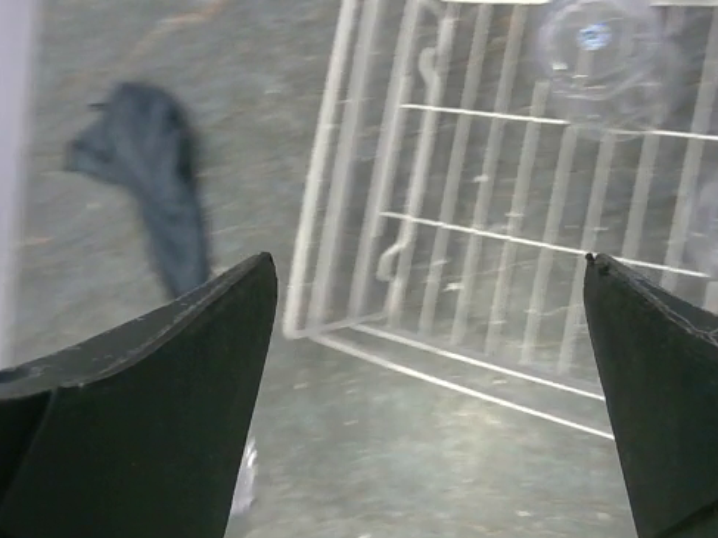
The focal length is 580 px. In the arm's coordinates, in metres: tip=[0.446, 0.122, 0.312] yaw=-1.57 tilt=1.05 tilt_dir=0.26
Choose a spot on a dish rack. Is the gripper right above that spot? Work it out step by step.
Dish rack: pixel (459, 202)
Going straight down, the gripper lands at: (596, 268)
Gap right in the image: about -0.107 m
Gap up in the image: about 0.053 m
Image right, in the arm's axes = (cos(yaw), sin(yaw)) = (cos(-1.57), sin(-1.57)) = (0.001, -1.000)
Image up, in the arm's axes = (-sin(yaw), cos(yaw)) = (1.000, 0.001)
Move = gap right * image right + gap up * image up = -0.107 * (0.001, -1.000) + 0.053 * (1.000, 0.001) = (0.053, 0.107) m
Target = tip + move = (0.446, 0.122) + (0.053, 0.107) = (0.499, 0.229) m
Length of the move = sqrt(0.053^2 + 0.107^2) = 0.119 m
Lined up (within 0.02 m)? 0.119 >= 0.02, so no
